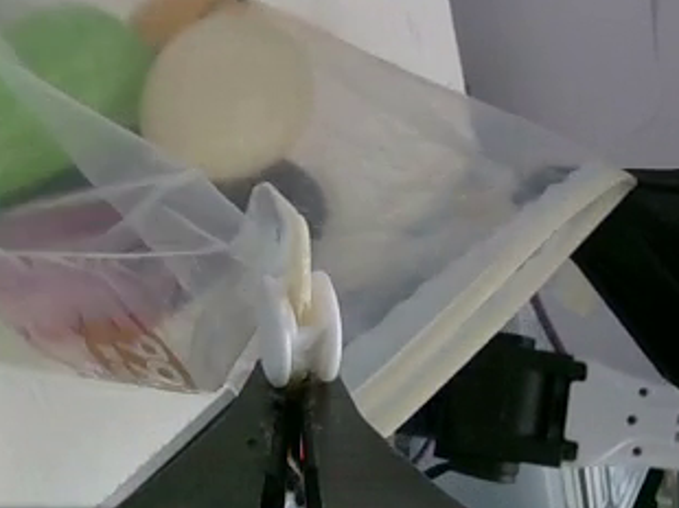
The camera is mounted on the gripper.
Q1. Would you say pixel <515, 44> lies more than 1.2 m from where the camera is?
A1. No

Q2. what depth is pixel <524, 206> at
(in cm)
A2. 22.8 cm.

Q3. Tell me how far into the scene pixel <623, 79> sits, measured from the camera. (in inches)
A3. I'd say 28.7 in.

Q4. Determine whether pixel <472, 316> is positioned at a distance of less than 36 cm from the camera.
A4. Yes

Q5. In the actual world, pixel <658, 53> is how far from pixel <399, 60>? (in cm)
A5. Straight line: 22.6 cm.

